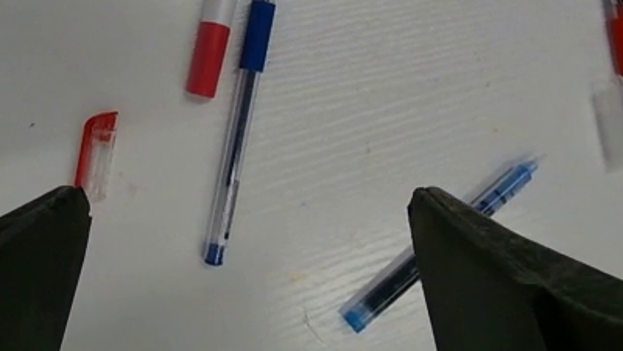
How far is the blue pen at pixel (x=260, y=10) from the end effector fingertips?
Options: 1220 mm | 568 mm | 123 mm | 264 mm
123 mm

Please report the left/right offset of the red cap at pixel (x=212, y=36) from the gripper.
Left 17 mm

Along the gripper's forward direction, how far do the fingertips have left to the red cap at pixel (x=212, y=36)?
Options: 159 mm | 105 mm | 46 mm | 69 mm
105 mm

